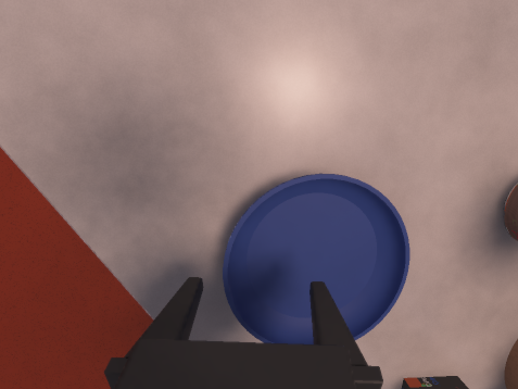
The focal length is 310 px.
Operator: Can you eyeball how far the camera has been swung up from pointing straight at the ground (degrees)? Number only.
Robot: 14
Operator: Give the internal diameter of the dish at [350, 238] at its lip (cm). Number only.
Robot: 10.8
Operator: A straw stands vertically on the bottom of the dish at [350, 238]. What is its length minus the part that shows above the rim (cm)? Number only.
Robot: 1.5
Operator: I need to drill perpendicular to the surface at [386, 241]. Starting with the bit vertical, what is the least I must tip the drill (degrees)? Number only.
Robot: 37
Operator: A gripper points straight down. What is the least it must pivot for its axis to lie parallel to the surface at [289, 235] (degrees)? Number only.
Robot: 90
